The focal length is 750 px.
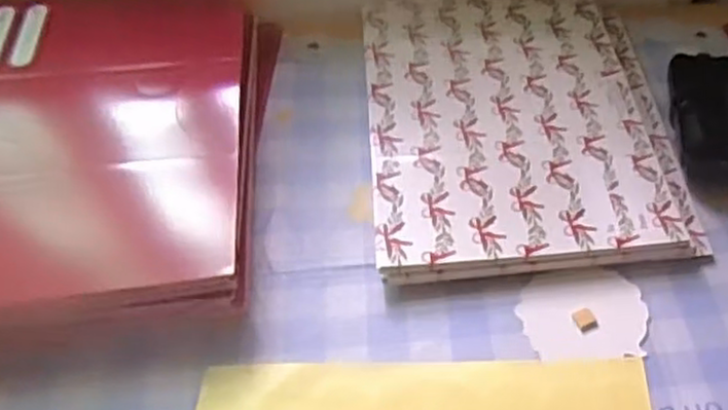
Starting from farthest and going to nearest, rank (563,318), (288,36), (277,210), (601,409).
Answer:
1. (288,36)
2. (277,210)
3. (563,318)
4. (601,409)

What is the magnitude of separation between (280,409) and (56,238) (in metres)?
0.19

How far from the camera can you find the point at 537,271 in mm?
405

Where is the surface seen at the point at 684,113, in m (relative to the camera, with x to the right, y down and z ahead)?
(0.203, -0.059, 0.452)

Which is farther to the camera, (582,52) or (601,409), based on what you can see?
(582,52)

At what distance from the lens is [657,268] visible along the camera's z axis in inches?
15.84

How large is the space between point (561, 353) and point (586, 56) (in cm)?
24.0

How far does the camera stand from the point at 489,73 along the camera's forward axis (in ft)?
1.69

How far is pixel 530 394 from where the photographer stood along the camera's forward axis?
354 millimetres

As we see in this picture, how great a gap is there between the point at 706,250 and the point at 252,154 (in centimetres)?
28.6

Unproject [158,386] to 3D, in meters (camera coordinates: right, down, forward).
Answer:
(-0.097, 0.090, 0.387)

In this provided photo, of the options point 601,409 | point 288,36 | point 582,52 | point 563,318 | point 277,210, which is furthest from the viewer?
point 288,36

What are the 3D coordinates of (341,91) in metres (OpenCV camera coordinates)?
(-0.012, -0.077, 0.540)

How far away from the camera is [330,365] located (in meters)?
0.38

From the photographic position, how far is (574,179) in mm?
437

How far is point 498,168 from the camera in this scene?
1.478 ft

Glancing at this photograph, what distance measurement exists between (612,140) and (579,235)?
85 millimetres

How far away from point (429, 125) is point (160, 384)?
21.8cm

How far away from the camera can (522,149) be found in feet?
1.51

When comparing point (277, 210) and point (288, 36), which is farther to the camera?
point (288, 36)

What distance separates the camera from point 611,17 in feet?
1.87

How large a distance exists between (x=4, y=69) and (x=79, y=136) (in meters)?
0.06
